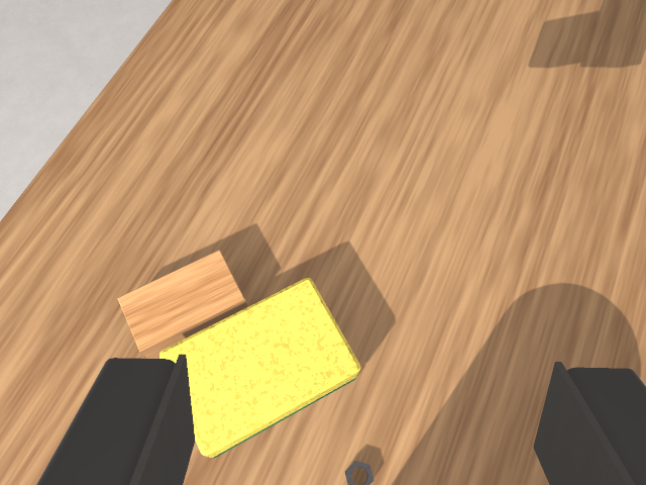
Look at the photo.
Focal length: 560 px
Input: Fingers closer to the spot at (139, 283) or the sponge near (262, 366)?
Output: the sponge near (262, 366)
Input: Fingers closer to the block near (182, 303) or the spot at (600, 17)?
Output: the block near (182, 303)
Input: Fingers closer to the nut or the spot at (467, 142)?
Output: the nut
